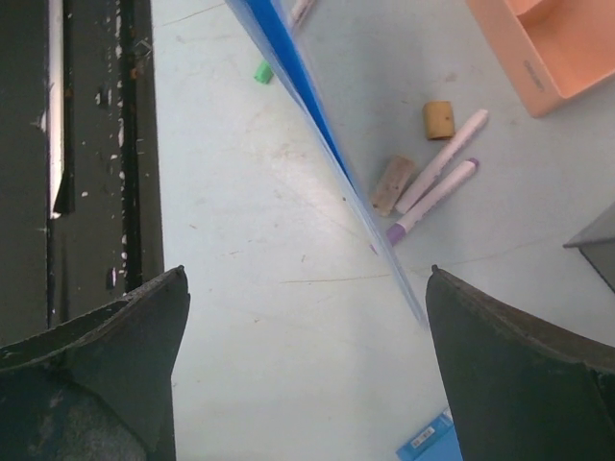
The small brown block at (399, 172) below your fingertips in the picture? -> Nope.
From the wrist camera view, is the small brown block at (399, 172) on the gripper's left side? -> Nope.
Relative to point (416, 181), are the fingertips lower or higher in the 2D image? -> Lower.
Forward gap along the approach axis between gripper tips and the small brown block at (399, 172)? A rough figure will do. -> 0.18 meters.
